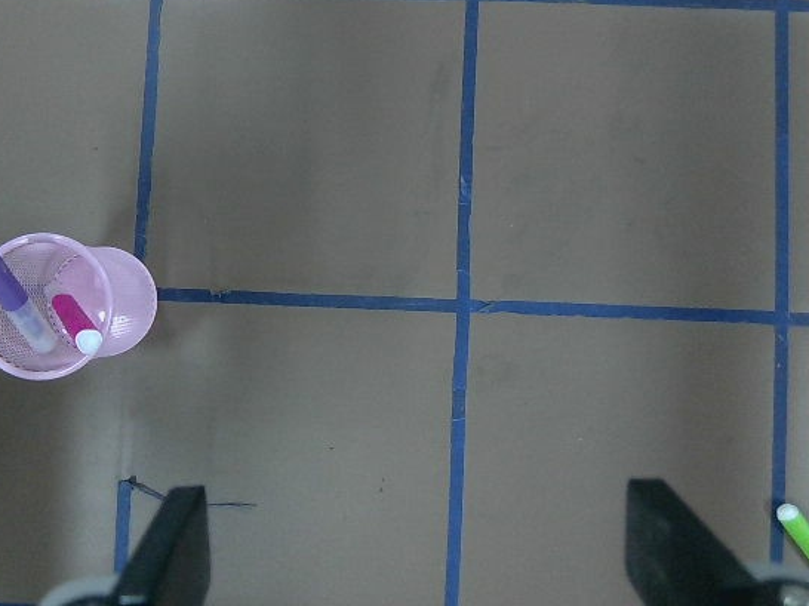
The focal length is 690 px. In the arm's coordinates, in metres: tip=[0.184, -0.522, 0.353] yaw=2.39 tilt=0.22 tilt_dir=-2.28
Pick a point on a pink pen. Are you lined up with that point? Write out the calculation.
Pink pen: pixel (80, 328)
Spot straight below the gripper: (386, 381)
Offset right in the image ≈ -0.197 m
Offset up in the image ≈ 0.046 m
Image right, in the arm's axes = (cos(yaw), sin(yaw)) = (cos(2.39), sin(2.39)) = (-0.731, 0.683)
Image up, in the arm's axes = (-sin(yaw), cos(yaw)) = (-0.683, -0.731)
Move = offset right × image right + offset up × image up = -0.197 × (-0.731, 0.683) + 0.046 × (-0.683, -0.731) = (0.113, -0.168) m
Target = tip + move = (0.184, -0.522) + (0.113, -0.168) = (0.297, -0.690) m
Length of the move = √(0.113² + (-0.168)²) = 0.202 m
Lined up (within 0.02 m)? 0.202 ≥ 0.02, so no
